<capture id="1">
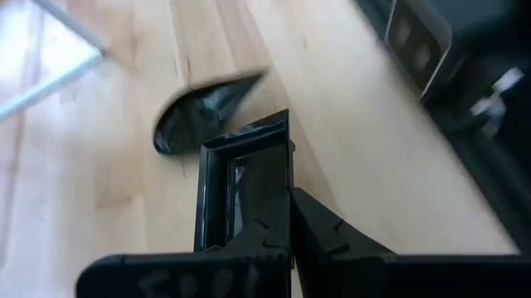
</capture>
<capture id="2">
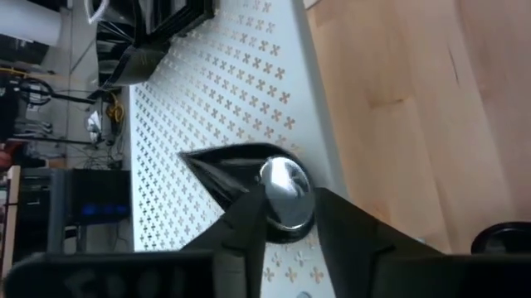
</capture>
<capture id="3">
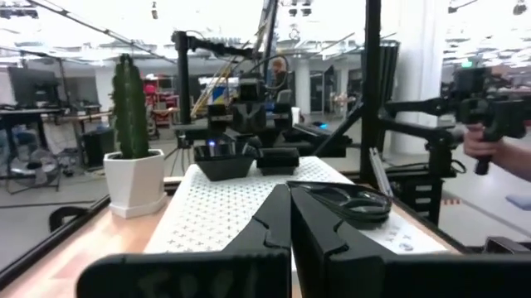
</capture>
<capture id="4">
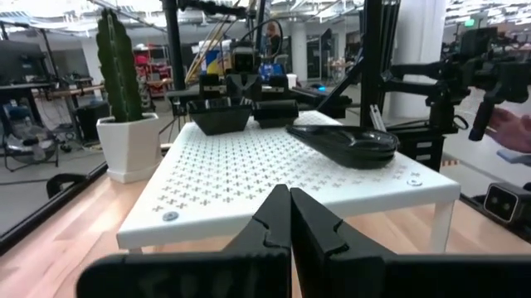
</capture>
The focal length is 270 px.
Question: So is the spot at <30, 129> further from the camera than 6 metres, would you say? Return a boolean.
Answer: false

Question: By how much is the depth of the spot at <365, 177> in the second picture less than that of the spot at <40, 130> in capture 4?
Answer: 2.972 metres

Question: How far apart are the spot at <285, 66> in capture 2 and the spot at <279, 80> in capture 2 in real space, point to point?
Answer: 0.010 metres

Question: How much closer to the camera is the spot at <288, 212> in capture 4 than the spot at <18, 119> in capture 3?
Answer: 3.185 metres

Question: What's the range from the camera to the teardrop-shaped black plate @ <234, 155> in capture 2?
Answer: 0.157 metres

